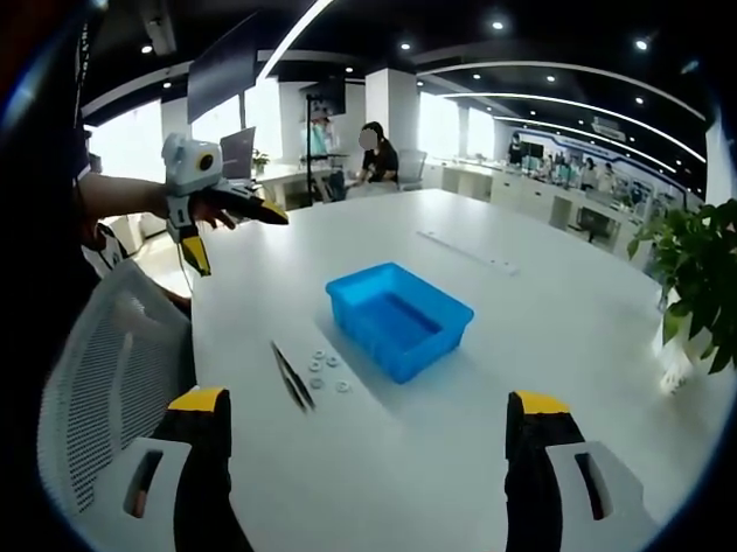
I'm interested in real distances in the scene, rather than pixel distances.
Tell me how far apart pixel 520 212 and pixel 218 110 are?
428.5 centimetres

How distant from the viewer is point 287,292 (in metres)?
0.414

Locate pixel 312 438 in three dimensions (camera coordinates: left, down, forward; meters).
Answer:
(0.054, 0.154, 0.195)

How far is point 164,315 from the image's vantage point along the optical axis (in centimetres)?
28.1

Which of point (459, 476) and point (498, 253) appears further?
point (498, 253)

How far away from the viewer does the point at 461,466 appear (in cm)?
16.2

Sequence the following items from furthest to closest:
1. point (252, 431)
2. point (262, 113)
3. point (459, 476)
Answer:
point (262, 113)
point (252, 431)
point (459, 476)

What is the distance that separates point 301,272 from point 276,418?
0.308m

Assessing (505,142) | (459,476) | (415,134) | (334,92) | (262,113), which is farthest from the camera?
(505,142)

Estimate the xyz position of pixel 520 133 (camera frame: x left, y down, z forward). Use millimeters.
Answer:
(-3376, -3232, 4099)

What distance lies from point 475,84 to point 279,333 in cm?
550.8

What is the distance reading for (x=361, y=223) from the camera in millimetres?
730

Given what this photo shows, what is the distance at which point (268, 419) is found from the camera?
0.685 feet

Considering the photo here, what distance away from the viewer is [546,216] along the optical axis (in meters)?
1.923

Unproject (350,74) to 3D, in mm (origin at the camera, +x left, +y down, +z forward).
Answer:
(321, -3560, 3273)

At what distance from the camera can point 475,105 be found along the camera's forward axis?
13.448ft

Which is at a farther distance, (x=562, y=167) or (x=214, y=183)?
(x=562, y=167)

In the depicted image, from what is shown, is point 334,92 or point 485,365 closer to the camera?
point 485,365

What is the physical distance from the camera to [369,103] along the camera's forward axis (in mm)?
3532

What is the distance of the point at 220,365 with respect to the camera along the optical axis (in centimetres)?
26.5

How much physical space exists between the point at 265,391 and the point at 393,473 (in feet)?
0.533

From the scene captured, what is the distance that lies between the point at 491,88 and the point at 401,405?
568.4 centimetres

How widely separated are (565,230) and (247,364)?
10.430 ft
